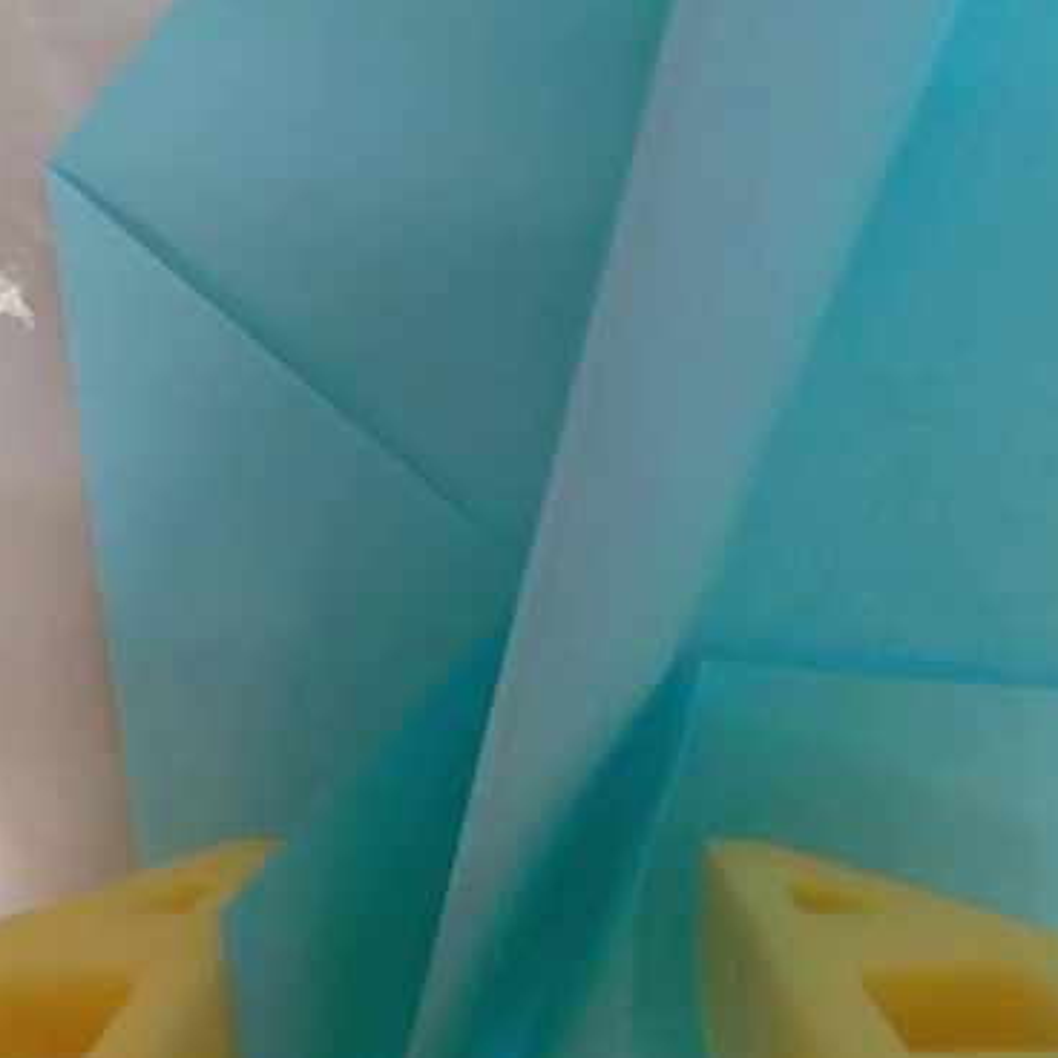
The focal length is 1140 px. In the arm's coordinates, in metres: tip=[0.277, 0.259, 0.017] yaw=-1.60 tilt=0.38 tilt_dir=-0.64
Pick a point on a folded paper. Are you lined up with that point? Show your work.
Folded paper: pixel (869, 340)
Spot straight below the gripper: (475, 835)
Gap right in the image ~ 0.030 m
Gap up in the image ~ 0.045 m
Image right, in the arm's axes = (cos(yaw), sin(yaw)) = (cos(-1.60), sin(-1.60)) = (-0.029, -1.000)
Image up, in the arm's axes = (-sin(yaw), cos(yaw)) = (1.000, -0.029)
Move = gap right * image right + gap up * image up = 0.030 * (-0.029, -1.000) + 0.045 * (1.000, -0.029) = (0.044, -0.031) m
Goal = tip + move = (0.277, 0.259) + (0.044, -0.031) = (0.321, 0.228) m
Length of the move = sqrt(0.044**2 + (-0.031)**2) = 0.054 m
Lined up (within 0.02 m)? 0.054 >= 0.02, so no
